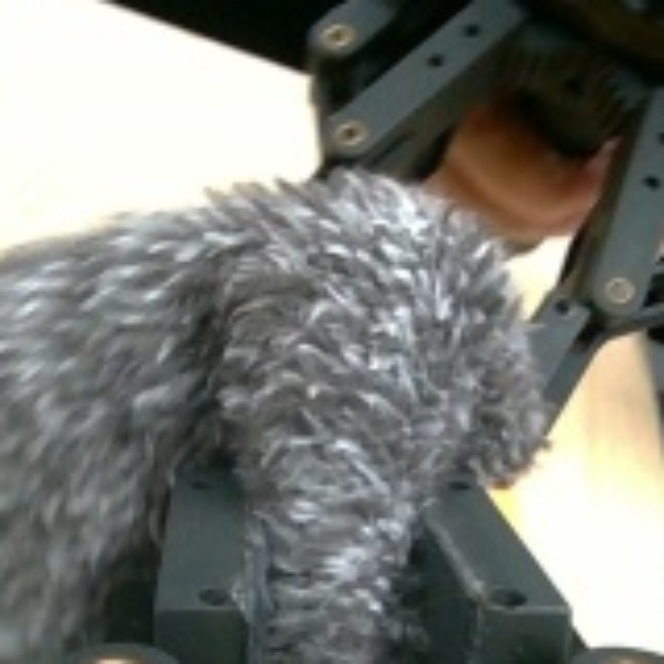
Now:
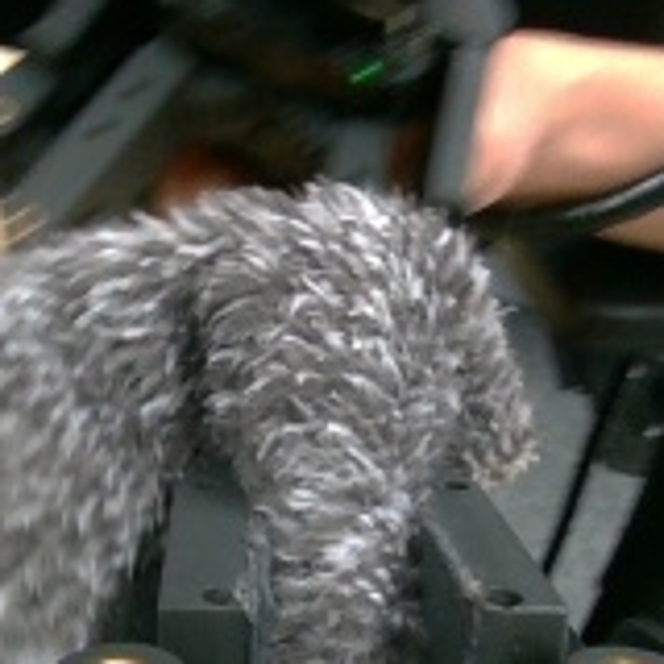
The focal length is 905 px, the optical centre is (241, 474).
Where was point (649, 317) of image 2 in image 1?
out of view
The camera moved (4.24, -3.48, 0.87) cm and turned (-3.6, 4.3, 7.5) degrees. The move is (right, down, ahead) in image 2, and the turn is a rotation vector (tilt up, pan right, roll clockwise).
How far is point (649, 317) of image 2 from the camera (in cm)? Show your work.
Same point in image 1: out of view, so can't triangulate
Depth ~ 31.6 cm
